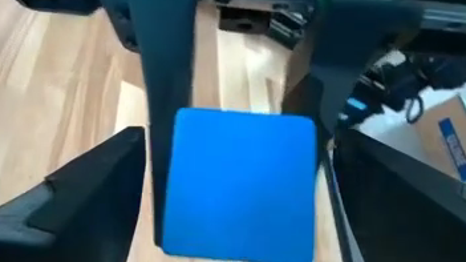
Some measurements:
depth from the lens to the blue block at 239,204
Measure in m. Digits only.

0.088

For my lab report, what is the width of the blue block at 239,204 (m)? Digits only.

0.030

